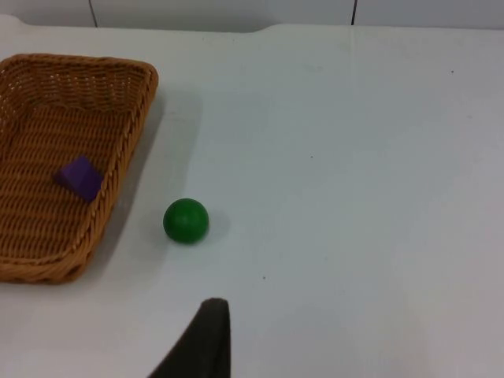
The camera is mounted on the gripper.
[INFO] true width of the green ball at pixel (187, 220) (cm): 4.3
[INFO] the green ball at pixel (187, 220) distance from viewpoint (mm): 444
